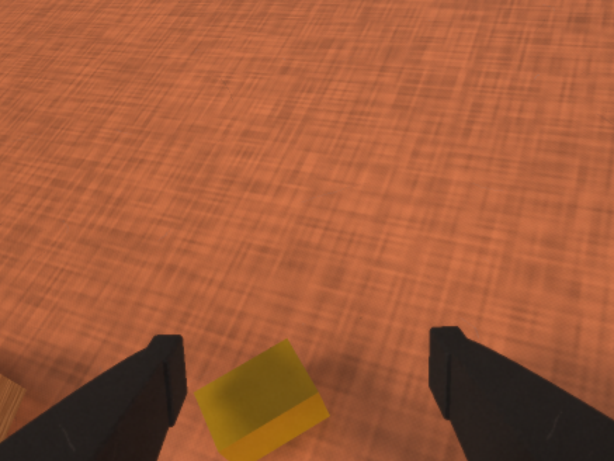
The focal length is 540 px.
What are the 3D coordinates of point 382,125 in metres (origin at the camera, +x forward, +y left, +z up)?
(0.252, -0.035, 0.048)

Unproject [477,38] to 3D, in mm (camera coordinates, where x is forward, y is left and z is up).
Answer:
(276, -85, 96)

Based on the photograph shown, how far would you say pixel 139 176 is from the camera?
26.4 centimetres

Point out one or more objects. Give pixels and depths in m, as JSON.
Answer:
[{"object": "block", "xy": [260, 405], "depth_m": 0.161}]

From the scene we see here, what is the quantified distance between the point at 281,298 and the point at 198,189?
0.245 ft

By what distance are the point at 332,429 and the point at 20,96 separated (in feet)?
0.913

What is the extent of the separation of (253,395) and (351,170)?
0.114 metres

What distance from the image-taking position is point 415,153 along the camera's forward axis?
0.239 meters

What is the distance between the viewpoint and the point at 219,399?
6.45 inches

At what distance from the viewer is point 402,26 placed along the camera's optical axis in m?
0.294

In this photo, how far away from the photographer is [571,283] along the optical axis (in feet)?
0.623

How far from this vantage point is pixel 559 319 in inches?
7.20

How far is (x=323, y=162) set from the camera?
24.6 centimetres

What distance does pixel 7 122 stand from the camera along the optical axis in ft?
1.024
